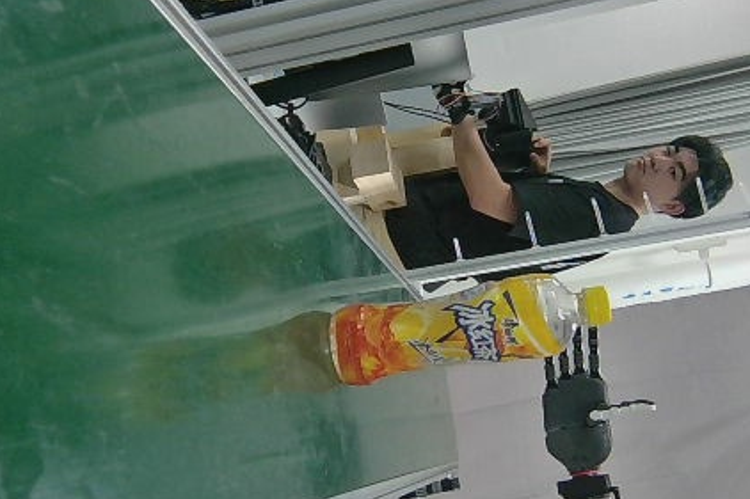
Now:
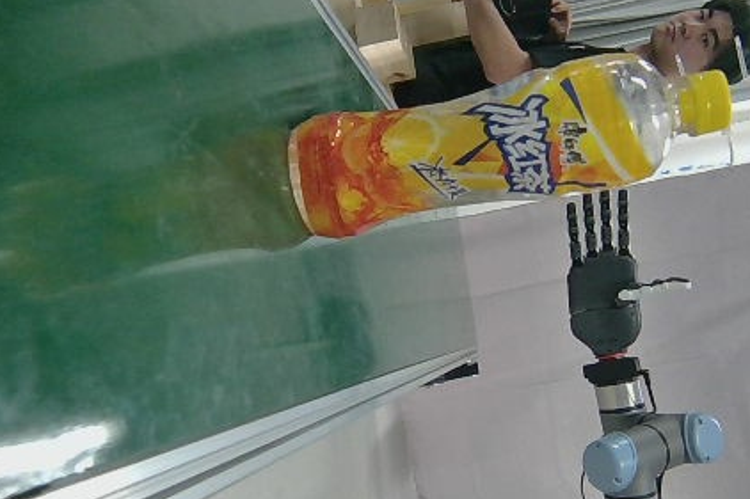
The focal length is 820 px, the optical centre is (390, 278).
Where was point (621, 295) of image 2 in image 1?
[592, 415]
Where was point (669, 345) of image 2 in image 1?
[642, 463]
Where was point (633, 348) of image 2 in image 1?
[604, 466]
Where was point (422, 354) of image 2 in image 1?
[405, 467]
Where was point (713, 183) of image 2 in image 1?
[680, 310]
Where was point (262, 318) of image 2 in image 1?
[264, 440]
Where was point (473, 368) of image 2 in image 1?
[454, 482]
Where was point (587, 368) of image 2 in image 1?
[561, 484]
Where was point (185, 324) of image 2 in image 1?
[212, 446]
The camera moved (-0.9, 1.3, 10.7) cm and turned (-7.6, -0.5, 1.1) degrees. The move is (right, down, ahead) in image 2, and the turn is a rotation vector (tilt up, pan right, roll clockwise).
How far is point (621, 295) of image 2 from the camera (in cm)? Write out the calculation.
Same point in image 1: (592, 415)
Lens distortion: small
Corrected for the turn = (592, 415) rotated by (7.6, 0.5, -1.1) degrees = (598, 301)
Parallax in x = 598 - 621 = -23 px
Pixels from centre = 598 - 390 = 208 px
Depth = (focal length × move right - pixels from centre × move ahead) / parallax = (820 × (-0.9) - 208 × 10.7) / (-23) = (-738 - 2225.6) / (-23) = -2963.6 / (-23) = 128.9 cm
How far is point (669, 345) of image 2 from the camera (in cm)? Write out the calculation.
Same point in image 1: (642, 463)
Lens distortion: small
Corrected for the turn = (642, 463) rotated by (7.6, 0.5, -1.1) degrees = (647, 347)
Parallax in x = 647 - 669 = -22 px
Pixels from centre = 647 - 390 = 257 px
Depth = (focal length × move right - pixels from centre × move ahead) / parallax = (820 × (-0.9) - 257 × 10.7) / (-22) = (-738 - 2749.9) / (-22) = -3487.9 / (-22) = 158.5 cm
